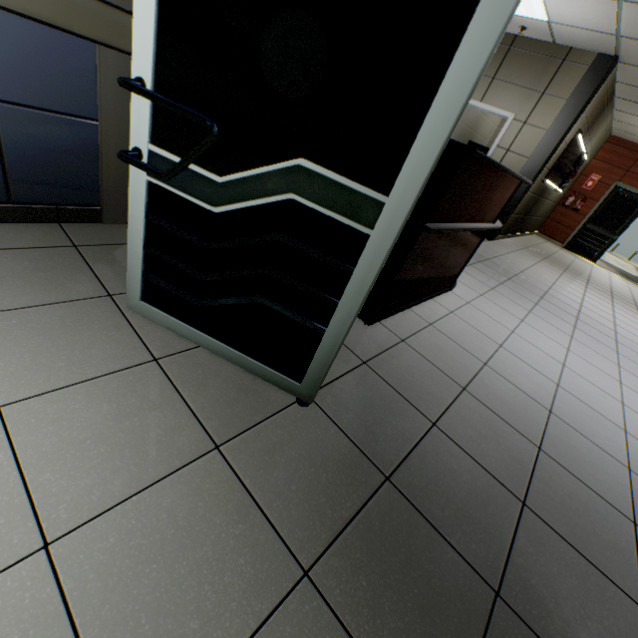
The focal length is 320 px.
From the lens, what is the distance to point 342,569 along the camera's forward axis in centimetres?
101

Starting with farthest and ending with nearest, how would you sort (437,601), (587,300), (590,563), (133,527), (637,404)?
1. (587,300)
2. (637,404)
3. (590,563)
4. (437,601)
5. (133,527)

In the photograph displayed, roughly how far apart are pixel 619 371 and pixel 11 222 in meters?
5.22

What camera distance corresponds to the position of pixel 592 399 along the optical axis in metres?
2.59

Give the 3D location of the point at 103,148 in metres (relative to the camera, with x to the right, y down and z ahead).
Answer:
(-1.26, -1.00, 1.87)

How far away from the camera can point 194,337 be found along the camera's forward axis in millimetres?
1522

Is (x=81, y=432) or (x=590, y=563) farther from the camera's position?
(x=590, y=563)

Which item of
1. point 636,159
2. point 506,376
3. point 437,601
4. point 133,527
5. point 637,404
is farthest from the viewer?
point 636,159

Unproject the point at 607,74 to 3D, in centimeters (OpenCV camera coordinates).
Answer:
(483, -410, 534)

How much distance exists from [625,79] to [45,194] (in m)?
8.91

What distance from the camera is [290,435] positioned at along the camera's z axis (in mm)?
1339

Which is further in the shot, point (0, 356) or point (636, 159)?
point (636, 159)

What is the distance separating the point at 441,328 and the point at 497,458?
1.18 metres

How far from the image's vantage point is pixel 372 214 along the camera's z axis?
1.03m

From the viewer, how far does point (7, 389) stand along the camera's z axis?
1.09m

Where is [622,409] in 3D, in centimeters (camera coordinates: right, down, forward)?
(251, 75, 264)

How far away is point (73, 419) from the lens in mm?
1090

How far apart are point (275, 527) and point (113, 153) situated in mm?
2187

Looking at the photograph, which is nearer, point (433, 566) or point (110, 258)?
point (433, 566)

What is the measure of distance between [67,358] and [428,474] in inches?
62.5

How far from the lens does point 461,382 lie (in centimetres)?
211

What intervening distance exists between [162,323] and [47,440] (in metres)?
0.65

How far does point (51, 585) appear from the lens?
2.54 ft
